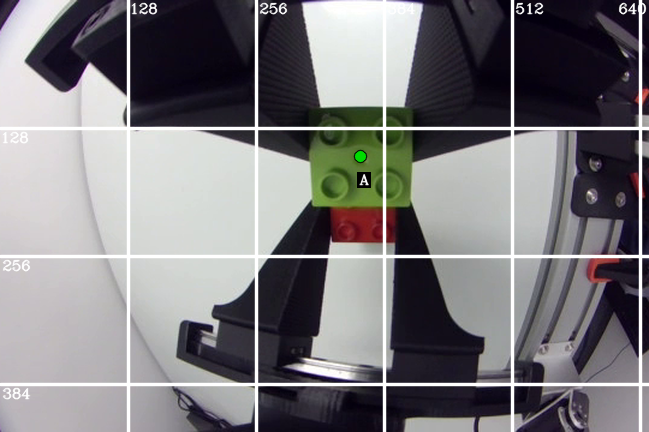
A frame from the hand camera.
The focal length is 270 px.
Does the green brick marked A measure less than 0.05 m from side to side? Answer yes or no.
yes
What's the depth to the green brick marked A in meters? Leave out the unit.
0.082
